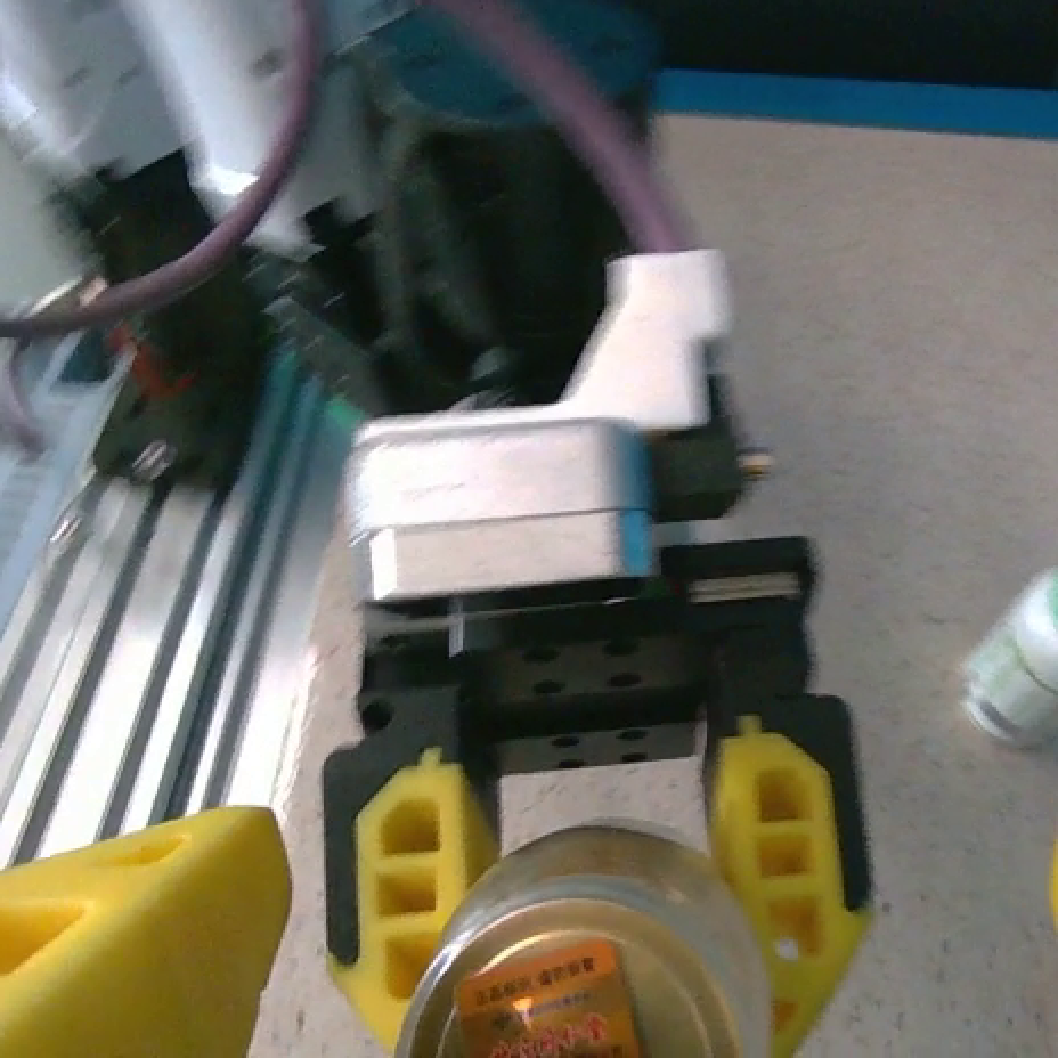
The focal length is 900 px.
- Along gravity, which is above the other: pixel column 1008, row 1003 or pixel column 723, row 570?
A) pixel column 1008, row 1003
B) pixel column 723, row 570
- B
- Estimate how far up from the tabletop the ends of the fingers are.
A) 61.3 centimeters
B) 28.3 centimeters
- B
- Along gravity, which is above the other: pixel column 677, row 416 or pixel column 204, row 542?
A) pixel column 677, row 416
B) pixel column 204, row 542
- A
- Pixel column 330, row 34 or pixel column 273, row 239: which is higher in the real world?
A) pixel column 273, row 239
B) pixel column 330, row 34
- B
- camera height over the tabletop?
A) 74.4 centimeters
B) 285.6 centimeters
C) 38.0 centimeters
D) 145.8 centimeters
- C
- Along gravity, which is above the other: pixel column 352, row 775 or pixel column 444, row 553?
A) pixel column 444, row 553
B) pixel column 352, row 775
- A
